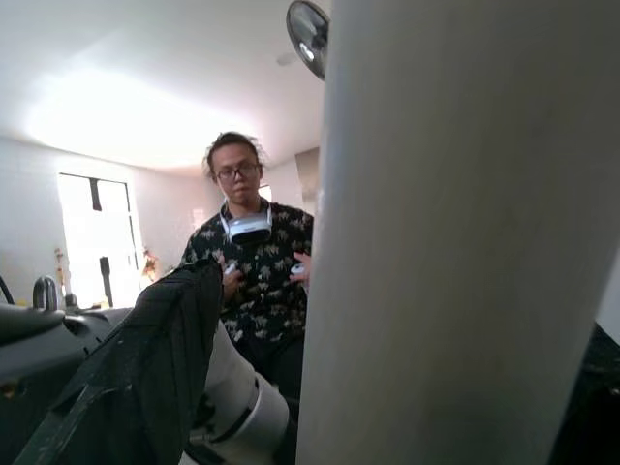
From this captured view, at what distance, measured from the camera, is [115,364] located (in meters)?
0.06

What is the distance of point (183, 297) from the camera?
0.08m

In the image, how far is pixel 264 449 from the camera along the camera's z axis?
0.809 feet

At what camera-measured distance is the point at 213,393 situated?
0.22 m

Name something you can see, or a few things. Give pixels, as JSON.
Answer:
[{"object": "person", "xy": [254, 282]}]

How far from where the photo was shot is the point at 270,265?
4.766 feet

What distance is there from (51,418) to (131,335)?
0.051 feet

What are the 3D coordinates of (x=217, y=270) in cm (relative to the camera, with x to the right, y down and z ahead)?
(-2.3, 1.1, 9.8)

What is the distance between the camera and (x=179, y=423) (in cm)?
7.0

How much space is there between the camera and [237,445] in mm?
233

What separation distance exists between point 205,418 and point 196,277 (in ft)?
0.56

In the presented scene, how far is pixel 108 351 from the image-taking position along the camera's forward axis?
66mm

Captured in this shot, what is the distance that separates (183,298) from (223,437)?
188 millimetres

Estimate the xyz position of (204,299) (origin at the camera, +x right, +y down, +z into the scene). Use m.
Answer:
(-0.024, 0.016, 0.087)
